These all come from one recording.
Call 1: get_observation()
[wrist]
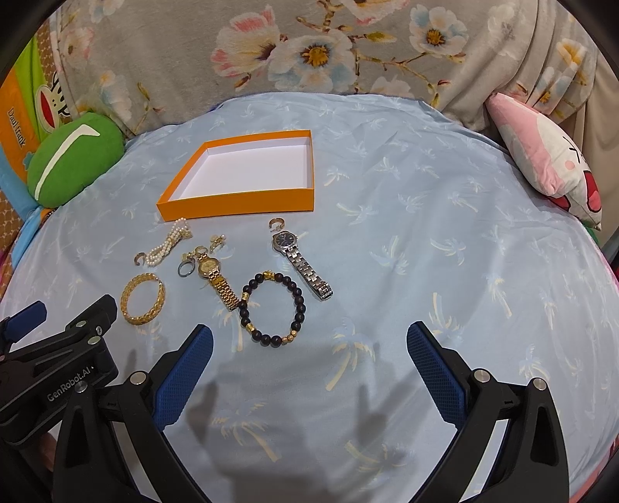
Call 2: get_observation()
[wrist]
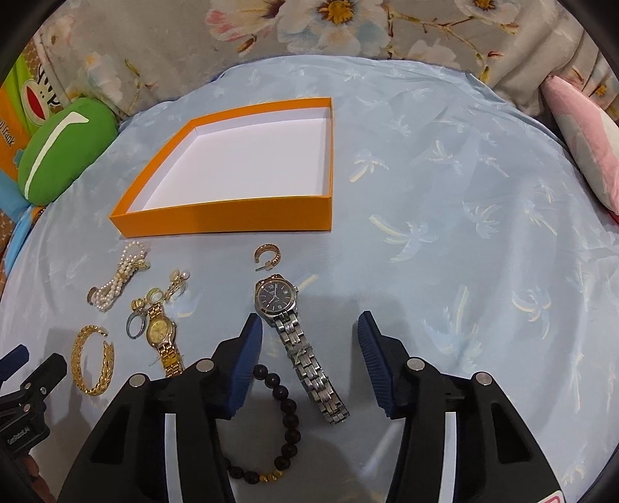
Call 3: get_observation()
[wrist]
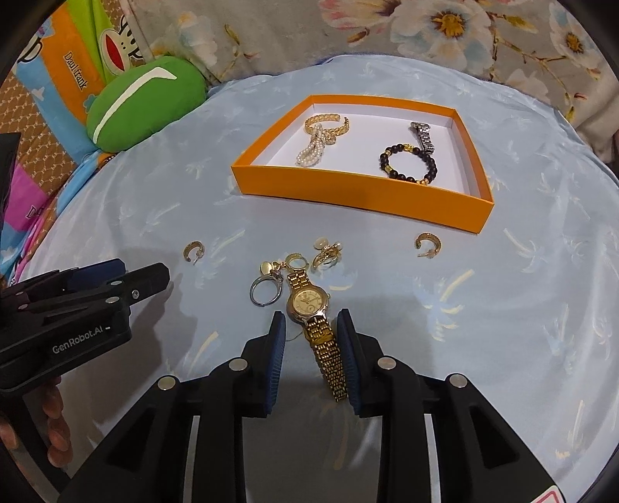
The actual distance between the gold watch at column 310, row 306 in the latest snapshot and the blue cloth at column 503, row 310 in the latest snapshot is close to 12.3cm.
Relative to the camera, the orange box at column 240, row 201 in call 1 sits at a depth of 26.5cm.
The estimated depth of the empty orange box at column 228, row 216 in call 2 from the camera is 15.9cm.
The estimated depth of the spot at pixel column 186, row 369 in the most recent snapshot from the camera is 11.9cm.
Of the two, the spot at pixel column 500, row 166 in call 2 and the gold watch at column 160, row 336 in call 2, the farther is the spot at pixel column 500, row 166 in call 2.
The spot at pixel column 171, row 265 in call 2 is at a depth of 16.3cm.
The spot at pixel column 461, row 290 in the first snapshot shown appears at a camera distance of 20.1cm.
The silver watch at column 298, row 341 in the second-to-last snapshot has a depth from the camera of 12.2cm.
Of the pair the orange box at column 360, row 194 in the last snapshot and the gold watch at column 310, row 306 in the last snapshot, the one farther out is the orange box.
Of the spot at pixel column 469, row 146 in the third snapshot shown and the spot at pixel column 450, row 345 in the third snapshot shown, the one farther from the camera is the spot at pixel column 469, row 146 in the third snapshot shown.
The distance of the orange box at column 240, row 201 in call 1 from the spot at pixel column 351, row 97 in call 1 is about 46.6cm.
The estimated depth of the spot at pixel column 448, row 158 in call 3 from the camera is 20.7cm.
